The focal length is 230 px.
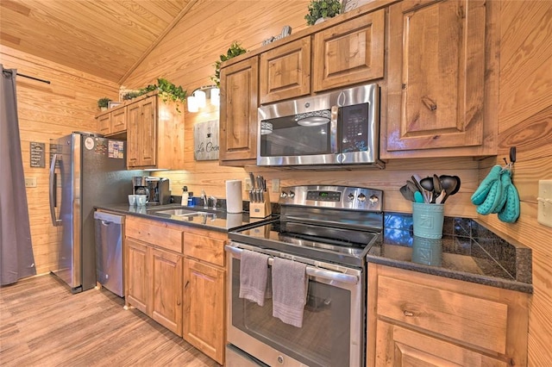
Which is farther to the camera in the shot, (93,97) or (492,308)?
(93,97)

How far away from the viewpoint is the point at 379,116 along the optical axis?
1195mm

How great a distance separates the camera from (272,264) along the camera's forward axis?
1.14 metres

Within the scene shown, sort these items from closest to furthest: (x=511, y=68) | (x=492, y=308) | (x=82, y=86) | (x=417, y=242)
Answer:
1. (x=492, y=308)
2. (x=511, y=68)
3. (x=417, y=242)
4. (x=82, y=86)

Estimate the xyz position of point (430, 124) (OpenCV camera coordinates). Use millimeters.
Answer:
(728, -278, 1066)

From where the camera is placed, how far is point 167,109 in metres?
2.53

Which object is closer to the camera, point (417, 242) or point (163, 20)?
point (417, 242)

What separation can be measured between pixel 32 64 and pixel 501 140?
451 cm

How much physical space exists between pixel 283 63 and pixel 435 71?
89 cm

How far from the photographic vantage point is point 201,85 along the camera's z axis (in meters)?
2.59

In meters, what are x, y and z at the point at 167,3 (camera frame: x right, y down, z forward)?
(-1.26, -2.10, 2.63)

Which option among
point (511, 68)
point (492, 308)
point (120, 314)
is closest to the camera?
point (492, 308)

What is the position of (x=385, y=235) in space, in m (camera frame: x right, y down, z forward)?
(0.63, 0.30, 1.30)

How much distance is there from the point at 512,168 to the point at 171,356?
219 cm

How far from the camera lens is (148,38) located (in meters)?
2.97

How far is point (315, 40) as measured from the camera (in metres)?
1.39

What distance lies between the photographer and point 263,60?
1.62 meters

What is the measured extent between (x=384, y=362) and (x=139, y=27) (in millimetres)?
3886

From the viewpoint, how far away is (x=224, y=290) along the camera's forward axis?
142 centimetres

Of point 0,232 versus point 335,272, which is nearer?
point 335,272

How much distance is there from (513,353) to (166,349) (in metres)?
1.93

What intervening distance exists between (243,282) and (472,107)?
1383 millimetres

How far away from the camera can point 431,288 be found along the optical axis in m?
0.82
